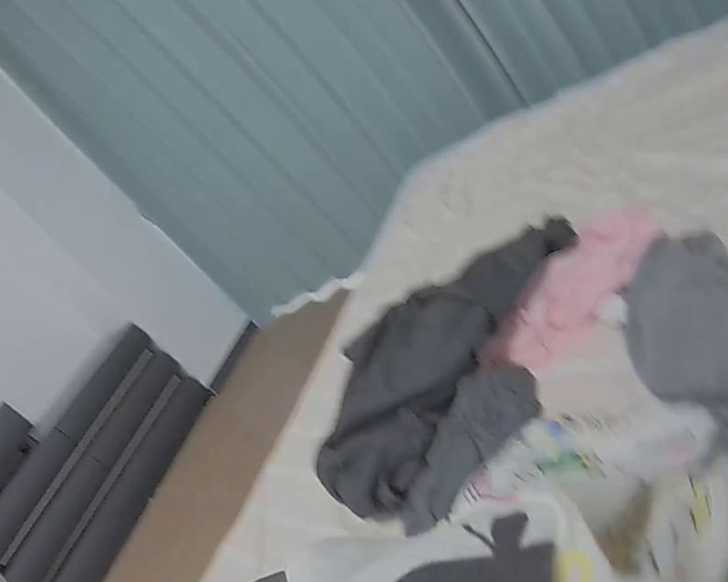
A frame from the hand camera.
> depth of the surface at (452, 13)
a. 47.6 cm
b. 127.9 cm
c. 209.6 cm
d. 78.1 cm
b.
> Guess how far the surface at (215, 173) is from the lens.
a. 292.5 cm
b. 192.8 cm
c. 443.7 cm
b.
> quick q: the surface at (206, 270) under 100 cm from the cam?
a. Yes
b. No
b.
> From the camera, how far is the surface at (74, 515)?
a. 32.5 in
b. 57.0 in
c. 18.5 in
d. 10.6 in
b.
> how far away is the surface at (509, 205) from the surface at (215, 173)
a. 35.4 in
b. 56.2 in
b.
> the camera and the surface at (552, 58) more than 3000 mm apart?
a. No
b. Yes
a.
